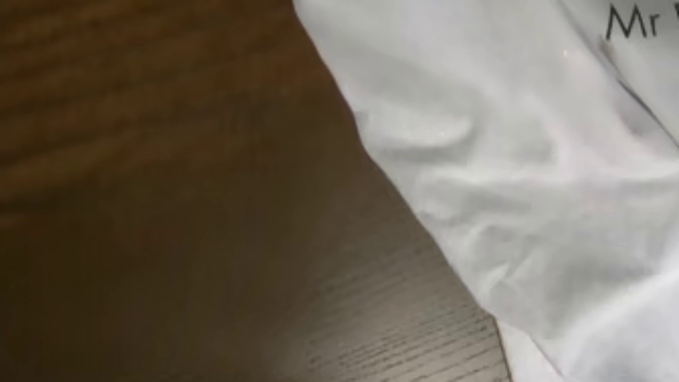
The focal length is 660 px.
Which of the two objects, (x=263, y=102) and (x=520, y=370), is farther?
(x=520, y=370)

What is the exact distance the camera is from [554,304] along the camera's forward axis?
28.7 cm

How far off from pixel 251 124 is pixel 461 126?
3.37 inches

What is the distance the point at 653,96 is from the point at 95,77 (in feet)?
0.743

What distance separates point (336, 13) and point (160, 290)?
13.3cm

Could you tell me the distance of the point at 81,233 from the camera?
0.273 meters

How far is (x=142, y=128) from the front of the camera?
26.7cm

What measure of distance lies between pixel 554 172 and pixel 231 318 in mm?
151

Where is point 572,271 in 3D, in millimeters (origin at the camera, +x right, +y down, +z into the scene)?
(105, 36, 285)

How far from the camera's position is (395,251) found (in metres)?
0.280

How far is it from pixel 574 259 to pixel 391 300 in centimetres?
8.4

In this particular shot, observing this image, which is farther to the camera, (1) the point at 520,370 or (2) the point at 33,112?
(1) the point at 520,370

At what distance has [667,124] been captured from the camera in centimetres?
27.2

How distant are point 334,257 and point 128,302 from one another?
87 mm

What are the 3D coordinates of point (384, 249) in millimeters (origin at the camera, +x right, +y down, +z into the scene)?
(20, 25, 280)

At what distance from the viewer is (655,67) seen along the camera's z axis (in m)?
0.267

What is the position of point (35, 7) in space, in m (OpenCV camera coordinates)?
(-0.112, -0.068, 0.258)

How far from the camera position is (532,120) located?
0.269 meters

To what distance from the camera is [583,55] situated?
0.264m

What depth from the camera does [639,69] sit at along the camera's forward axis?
26.7cm
